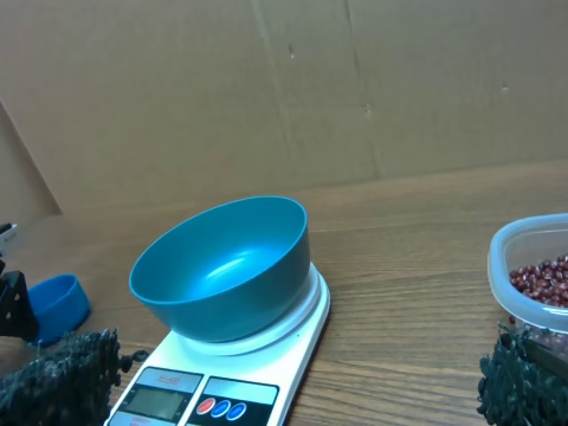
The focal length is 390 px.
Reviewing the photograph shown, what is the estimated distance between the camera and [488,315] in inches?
12.46

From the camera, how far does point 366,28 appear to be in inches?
21.24

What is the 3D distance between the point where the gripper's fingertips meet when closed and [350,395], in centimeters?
22.8

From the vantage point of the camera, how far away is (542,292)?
0.873ft

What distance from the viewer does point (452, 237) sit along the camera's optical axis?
16.96 inches

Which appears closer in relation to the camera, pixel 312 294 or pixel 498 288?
pixel 498 288

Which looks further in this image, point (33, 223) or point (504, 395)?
point (33, 223)

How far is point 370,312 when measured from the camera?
0.362 metres

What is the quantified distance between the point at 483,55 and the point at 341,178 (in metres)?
0.280

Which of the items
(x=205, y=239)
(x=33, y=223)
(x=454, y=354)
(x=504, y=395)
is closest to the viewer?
(x=504, y=395)

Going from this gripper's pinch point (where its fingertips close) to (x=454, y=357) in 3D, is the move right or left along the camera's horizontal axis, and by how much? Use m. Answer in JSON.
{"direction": "right", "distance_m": 0.128}

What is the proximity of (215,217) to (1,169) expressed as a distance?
30.55 inches

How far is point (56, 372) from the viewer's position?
0.074 metres

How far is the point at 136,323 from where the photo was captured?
46.5 centimetres

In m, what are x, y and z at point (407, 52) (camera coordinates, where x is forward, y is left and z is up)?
(0.533, -0.176, 0.228)

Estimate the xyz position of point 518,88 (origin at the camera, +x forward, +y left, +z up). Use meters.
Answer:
(0.501, -0.321, 0.170)

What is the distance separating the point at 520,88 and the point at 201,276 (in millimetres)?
481

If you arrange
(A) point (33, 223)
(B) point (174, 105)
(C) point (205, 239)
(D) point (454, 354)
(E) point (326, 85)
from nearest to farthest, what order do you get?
(D) point (454, 354), (C) point (205, 239), (E) point (326, 85), (B) point (174, 105), (A) point (33, 223)

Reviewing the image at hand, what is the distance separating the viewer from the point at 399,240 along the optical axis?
0.455m

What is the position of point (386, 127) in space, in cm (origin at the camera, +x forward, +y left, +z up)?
(59.3, -16.1, 13.5)

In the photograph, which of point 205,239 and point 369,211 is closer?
point 205,239

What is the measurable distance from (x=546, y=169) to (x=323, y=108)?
335mm

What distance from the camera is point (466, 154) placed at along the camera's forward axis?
56.5 cm

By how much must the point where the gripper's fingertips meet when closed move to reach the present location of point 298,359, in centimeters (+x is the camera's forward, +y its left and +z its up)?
(21.7, -0.7, -8.4)

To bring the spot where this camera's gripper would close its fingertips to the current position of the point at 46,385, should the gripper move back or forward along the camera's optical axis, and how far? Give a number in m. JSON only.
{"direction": "back", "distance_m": 0.023}

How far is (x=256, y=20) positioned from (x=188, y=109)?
20.8 centimetres

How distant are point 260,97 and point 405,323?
45.3 cm
